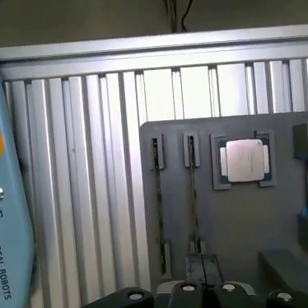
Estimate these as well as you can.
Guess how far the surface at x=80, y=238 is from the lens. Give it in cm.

35.3 cm.

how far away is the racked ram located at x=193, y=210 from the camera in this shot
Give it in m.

0.337 m.

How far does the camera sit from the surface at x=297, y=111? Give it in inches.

13.3 in.

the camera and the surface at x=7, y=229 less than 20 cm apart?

No.

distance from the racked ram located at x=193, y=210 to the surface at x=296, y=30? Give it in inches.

8.7 in.

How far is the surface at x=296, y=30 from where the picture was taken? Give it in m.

0.340 m.

